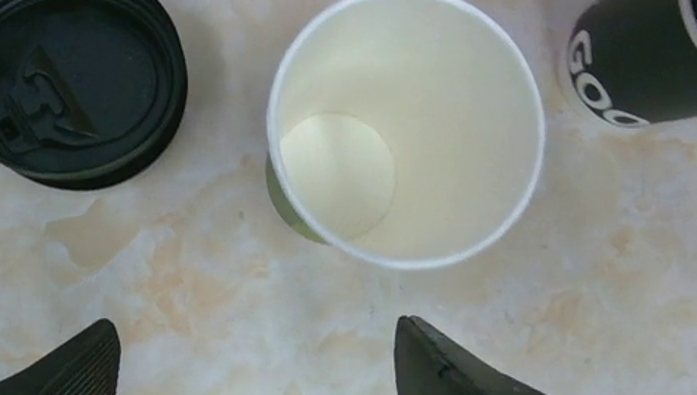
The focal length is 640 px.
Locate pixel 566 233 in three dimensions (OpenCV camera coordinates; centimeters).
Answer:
(10.7, 1.9, 33.8)

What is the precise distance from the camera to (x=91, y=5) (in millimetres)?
265

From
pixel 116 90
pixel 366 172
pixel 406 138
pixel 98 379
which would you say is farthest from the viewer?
pixel 366 172

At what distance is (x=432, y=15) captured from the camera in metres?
0.22

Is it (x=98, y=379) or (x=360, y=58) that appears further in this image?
(x=360, y=58)

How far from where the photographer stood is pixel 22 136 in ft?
0.81

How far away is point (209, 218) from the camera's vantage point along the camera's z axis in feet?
0.96

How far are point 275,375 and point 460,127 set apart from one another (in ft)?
0.46

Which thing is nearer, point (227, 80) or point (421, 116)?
point (421, 116)

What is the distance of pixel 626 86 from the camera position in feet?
0.99

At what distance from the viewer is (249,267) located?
0.30 m

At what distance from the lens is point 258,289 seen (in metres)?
0.29

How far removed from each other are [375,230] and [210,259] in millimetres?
78

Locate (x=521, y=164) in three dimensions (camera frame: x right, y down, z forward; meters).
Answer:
(0.055, -0.010, 0.218)

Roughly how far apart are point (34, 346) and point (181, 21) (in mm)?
166

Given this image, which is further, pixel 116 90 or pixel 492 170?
pixel 116 90

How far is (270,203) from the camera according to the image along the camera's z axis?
0.30 metres

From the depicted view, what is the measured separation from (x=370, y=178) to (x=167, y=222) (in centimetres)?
9.9

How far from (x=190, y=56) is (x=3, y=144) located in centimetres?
9.6

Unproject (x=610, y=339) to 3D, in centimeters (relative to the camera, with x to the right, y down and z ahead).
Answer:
(13.0, 7.2, 33.8)

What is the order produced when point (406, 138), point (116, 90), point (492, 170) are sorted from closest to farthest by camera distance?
point (492, 170), point (116, 90), point (406, 138)

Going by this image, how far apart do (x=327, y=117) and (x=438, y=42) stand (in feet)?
0.31

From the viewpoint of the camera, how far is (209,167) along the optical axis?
296 millimetres
